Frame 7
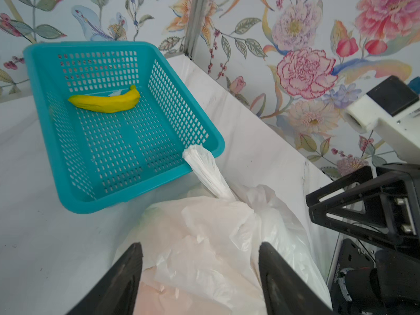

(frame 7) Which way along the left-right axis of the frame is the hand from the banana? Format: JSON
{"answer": "right"}
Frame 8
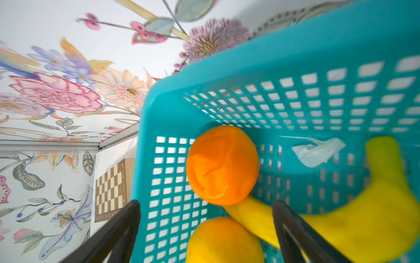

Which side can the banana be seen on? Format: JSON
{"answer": "right"}
